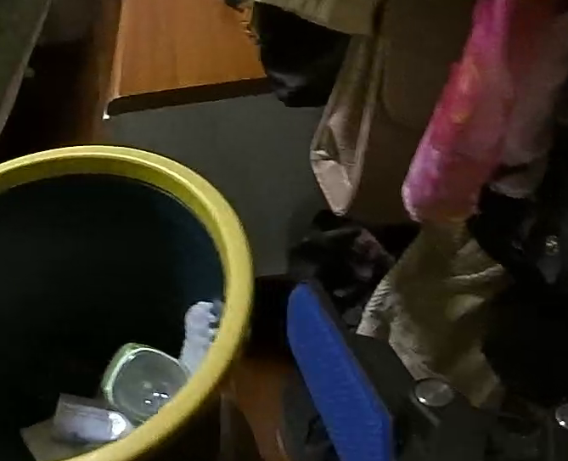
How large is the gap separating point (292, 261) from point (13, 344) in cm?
50.1

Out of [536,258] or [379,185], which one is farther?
[379,185]

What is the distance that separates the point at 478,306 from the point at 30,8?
1.652 meters

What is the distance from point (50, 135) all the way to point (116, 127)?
1110mm

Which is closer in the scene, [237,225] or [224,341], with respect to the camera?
[224,341]

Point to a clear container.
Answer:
(144, 377)

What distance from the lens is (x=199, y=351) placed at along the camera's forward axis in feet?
1.034

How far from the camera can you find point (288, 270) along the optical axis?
83.8cm

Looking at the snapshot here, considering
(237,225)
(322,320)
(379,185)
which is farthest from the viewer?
(379,185)

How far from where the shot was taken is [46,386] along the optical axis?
15.72 inches

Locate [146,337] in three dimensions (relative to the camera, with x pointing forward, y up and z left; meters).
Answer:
(0.413, -0.089, 0.109)

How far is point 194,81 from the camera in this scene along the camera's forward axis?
2.050ft

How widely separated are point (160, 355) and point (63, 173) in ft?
0.470

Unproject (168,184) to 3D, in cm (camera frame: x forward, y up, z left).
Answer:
(32.2, 2.9, 7.2)

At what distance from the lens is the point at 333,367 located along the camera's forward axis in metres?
0.099

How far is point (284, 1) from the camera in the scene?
0.285m

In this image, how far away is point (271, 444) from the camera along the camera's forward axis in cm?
83.4

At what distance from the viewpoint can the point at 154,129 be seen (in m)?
0.632
